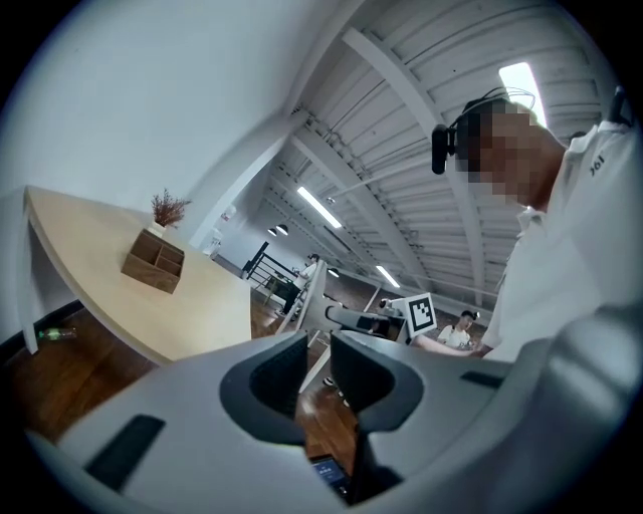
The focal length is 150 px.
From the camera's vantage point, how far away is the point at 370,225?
3475 mm

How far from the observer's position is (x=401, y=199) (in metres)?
2.21

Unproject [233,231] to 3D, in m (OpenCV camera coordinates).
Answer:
(-2.607, -0.763, 4.058)

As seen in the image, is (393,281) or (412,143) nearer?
(412,143)

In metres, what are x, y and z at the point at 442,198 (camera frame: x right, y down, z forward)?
(1.642, -0.809, 1.678)

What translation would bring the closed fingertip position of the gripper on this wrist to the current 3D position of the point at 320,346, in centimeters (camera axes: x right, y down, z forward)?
(-3.4, 174.3, 266.4)

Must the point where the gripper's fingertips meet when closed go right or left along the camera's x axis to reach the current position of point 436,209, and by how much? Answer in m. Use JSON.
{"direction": "right", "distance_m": 1.704}

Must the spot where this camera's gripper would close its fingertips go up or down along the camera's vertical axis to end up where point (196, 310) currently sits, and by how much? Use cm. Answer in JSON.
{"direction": "down", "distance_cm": 13.0}

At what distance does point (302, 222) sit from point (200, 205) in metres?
3.38

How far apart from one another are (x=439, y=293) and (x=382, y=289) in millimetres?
1779

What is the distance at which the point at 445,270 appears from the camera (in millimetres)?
2987

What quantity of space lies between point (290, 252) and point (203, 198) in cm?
334.5

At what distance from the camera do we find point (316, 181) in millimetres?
3135

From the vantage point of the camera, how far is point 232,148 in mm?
1240

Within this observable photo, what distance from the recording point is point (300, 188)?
2.61m

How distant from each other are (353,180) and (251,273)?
3.11m

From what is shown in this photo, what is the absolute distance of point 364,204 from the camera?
7.957 ft

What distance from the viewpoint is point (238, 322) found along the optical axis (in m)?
0.55

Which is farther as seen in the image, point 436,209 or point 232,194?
point 436,209

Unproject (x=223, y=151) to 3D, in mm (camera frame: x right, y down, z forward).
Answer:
(-952, -1028, 1133)

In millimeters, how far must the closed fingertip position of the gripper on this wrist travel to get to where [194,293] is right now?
647

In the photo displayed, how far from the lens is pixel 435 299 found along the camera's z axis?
3.61 m

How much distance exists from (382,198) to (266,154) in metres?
1.95

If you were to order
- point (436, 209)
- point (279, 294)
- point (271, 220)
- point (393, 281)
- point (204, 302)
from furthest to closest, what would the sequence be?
point (271, 220) > point (393, 281) > point (279, 294) > point (436, 209) > point (204, 302)

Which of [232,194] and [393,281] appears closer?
[232,194]

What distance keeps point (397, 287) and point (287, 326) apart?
3343mm

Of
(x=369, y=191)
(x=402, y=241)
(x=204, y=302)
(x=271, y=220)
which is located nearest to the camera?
(x=204, y=302)
